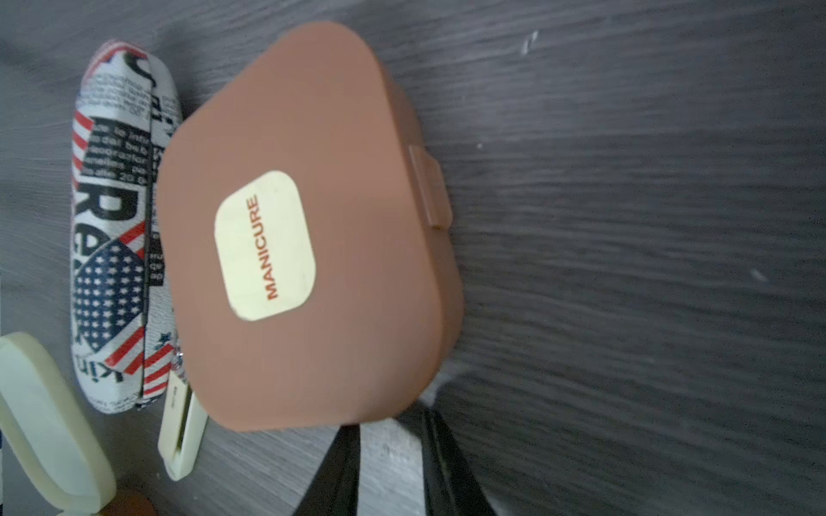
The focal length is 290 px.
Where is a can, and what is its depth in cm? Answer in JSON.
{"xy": [116, 232], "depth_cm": 12.2}
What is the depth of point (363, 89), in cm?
7.4
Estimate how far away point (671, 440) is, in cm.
7.2
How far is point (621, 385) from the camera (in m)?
0.08
